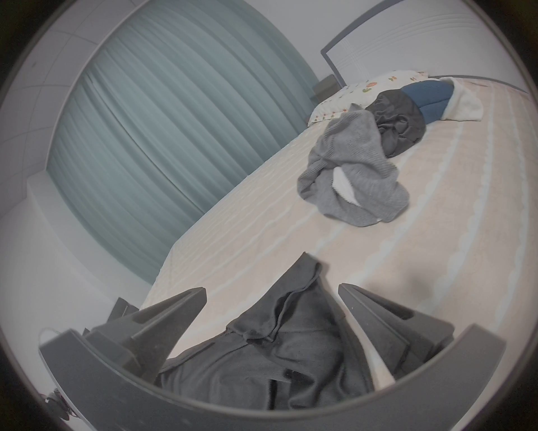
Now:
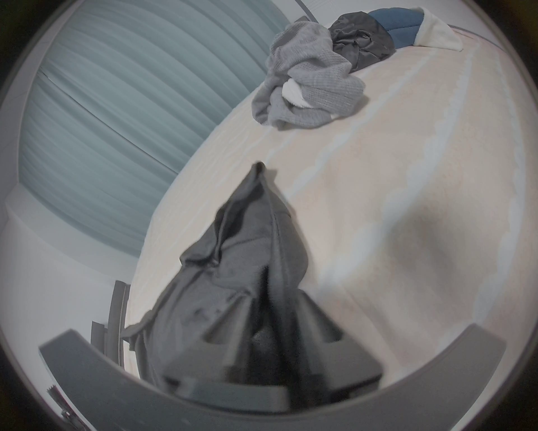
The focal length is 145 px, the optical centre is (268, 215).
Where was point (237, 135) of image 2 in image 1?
[276, 200]
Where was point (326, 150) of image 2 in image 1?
[373, 257]
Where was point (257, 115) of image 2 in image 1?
[302, 192]
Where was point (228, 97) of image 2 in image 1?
[259, 147]
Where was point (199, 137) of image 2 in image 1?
[228, 181]
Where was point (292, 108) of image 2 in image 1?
[339, 199]
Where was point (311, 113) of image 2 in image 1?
[360, 213]
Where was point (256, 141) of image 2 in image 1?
[301, 219]
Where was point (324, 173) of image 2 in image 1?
[372, 280]
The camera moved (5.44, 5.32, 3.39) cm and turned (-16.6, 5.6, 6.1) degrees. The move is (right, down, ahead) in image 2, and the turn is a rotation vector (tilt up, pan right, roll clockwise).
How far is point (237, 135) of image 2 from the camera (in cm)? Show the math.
Match in image 1: (276, 200)
Lens distortion: too large to triangulate
Estimated depth ~ 34.6 cm
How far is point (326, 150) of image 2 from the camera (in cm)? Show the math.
Match in image 1: (373, 257)
Lens distortion: too large to triangulate
Estimated depth ~ 12.6 cm
